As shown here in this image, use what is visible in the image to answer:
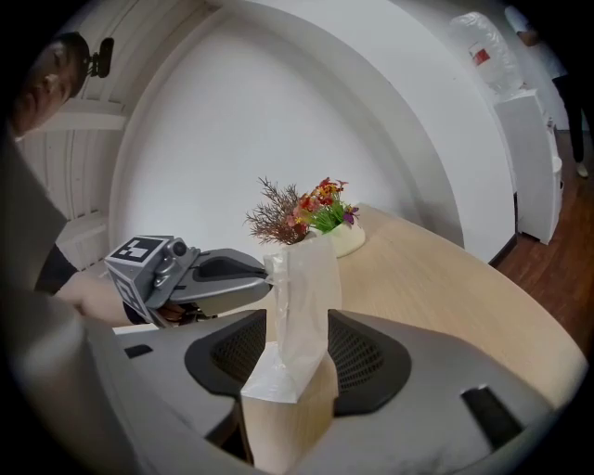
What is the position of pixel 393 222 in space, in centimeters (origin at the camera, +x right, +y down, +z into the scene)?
(24.2, -4.6, 32.0)

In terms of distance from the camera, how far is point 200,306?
0.114 m

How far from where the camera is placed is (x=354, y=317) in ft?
0.275

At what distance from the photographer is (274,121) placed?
606 millimetres

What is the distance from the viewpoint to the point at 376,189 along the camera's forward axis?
64.9 centimetres

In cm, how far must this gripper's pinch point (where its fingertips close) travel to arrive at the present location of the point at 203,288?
8.5

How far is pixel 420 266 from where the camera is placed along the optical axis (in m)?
0.169

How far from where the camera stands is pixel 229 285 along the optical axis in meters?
0.121

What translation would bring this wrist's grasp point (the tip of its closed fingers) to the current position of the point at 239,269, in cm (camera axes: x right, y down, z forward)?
(-5.9, -2.0, 4.4)

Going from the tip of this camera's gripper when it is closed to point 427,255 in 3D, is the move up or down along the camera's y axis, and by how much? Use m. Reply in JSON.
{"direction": "up", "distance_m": 0.029}

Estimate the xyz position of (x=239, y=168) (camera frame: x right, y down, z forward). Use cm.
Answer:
(-33.3, -40.8, 71.5)

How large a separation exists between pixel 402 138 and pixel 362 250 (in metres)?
0.598

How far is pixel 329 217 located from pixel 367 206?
31.2cm

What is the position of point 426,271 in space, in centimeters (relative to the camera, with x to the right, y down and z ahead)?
(18.0, 4.4, 15.6)

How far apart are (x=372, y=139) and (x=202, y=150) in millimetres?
989

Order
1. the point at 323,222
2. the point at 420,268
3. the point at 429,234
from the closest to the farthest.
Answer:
the point at 420,268, the point at 429,234, the point at 323,222

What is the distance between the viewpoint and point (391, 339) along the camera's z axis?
0.174ft

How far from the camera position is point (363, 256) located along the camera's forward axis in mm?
298

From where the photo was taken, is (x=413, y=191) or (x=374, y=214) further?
(x=413, y=191)

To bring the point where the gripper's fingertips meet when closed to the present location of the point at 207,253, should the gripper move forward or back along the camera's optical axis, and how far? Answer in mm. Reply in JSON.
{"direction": "forward", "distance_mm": 66}

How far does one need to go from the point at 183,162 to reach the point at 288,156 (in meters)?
0.757

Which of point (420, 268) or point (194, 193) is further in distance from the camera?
point (194, 193)

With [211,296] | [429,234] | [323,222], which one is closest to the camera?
[211,296]

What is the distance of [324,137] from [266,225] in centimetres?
55.4

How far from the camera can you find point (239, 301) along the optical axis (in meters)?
0.124

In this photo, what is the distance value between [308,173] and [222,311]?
0.702 meters

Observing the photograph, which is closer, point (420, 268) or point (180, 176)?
point (420, 268)
